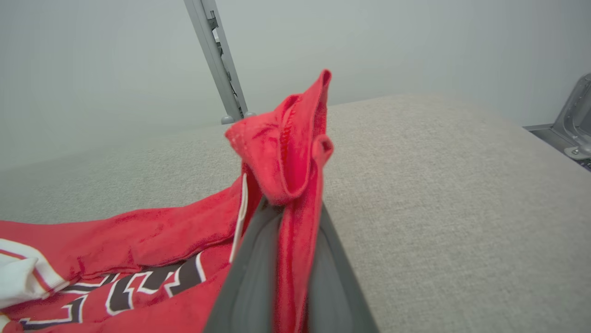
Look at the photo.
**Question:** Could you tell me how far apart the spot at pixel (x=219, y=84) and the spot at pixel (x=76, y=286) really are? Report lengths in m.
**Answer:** About 0.542 meters, straight-line.

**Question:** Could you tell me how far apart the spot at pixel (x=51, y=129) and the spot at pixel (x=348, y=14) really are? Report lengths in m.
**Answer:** About 0.926 meters, straight-line.

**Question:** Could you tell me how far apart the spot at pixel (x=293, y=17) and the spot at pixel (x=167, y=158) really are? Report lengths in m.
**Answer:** About 0.423 meters, straight-line.

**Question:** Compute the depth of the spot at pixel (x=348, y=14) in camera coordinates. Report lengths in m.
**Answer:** Roughly 0.508 meters.

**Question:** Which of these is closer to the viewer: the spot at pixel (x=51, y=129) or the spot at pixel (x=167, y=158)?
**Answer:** The spot at pixel (x=167, y=158) is in front.

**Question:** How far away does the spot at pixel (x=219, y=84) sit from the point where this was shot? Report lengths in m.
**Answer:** Its depth is about 0.609 meters.

